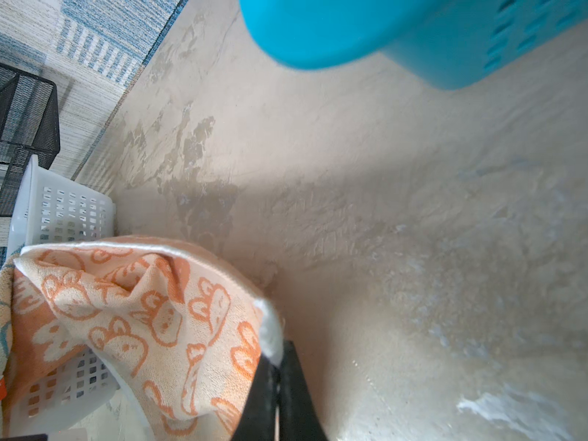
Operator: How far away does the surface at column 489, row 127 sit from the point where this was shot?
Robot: 11.9 cm
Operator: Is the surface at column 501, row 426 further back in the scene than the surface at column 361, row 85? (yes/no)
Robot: No
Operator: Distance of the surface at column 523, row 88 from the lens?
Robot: 11.4 cm
